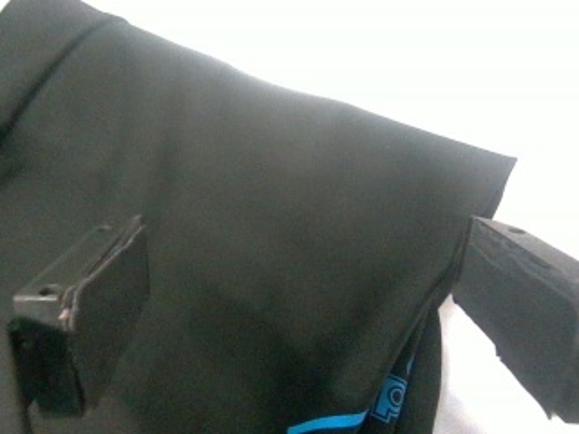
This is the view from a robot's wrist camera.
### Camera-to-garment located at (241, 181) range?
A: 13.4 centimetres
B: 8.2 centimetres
A

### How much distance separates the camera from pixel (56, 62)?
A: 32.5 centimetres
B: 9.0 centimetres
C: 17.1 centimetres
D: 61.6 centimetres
C

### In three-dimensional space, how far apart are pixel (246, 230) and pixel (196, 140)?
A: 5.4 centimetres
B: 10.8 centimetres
A

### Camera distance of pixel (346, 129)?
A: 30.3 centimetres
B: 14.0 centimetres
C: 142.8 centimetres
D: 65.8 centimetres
B

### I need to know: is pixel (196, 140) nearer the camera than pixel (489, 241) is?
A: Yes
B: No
B

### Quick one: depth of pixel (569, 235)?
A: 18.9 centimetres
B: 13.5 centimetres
B

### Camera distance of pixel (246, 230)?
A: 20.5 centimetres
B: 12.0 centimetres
B

